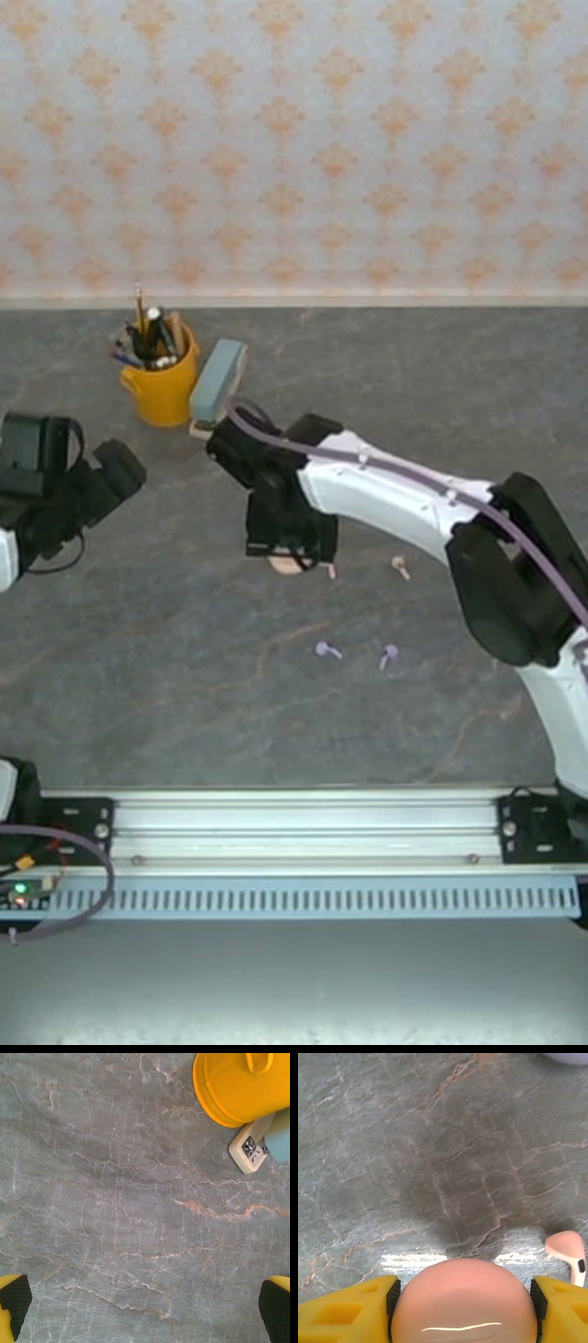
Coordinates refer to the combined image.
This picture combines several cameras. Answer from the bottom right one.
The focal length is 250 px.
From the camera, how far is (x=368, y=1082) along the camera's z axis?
10.5 cm

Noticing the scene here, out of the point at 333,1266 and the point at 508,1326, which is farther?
the point at 333,1266

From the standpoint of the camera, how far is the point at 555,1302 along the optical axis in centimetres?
6.7

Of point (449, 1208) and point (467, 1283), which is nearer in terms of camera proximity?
point (467, 1283)

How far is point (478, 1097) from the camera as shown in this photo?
10.1 centimetres

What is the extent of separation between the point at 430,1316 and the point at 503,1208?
0.195 feet

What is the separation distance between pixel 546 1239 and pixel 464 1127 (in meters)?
0.06

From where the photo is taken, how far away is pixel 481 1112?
0.10 m

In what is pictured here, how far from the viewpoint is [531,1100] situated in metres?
0.10

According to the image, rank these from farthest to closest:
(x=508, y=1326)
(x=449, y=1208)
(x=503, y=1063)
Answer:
1. (x=449, y=1208)
2. (x=503, y=1063)
3. (x=508, y=1326)

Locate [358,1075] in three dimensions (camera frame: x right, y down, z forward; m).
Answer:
(-0.035, -0.051, 0.105)

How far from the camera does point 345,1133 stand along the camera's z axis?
0.371 feet

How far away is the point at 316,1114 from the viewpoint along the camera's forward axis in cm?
11.2

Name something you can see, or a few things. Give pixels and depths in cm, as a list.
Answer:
- pink round case (464, 1301): 7.3 cm

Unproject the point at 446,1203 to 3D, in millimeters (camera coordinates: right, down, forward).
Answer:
(2, 2, 117)

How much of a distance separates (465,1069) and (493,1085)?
13 mm

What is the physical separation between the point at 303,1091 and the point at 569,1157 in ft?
0.39

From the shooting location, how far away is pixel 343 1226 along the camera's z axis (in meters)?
0.13
